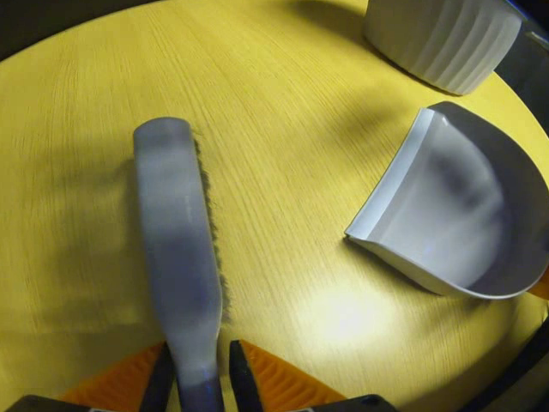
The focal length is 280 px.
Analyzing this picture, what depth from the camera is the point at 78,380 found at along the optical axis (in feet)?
0.411

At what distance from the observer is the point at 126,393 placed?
67 millimetres

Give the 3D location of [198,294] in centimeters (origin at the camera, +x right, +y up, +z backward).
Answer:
(-3.4, -4.7, -11.7)

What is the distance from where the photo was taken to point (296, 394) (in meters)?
0.080

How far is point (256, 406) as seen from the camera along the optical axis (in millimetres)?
71

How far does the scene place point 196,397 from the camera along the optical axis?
9.8 cm

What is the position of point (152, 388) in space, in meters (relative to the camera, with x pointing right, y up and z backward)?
(-0.042, -0.081, -0.077)

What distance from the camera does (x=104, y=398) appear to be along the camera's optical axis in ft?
0.194

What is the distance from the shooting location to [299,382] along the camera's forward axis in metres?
0.090

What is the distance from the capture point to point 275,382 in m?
0.090

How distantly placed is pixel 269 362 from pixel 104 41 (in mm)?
428

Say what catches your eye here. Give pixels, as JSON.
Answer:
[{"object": "broom", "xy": [178, 233]}, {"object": "bin", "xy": [438, 15]}, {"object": "table", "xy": [57, 191]}, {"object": "dustpan", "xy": [452, 208]}]
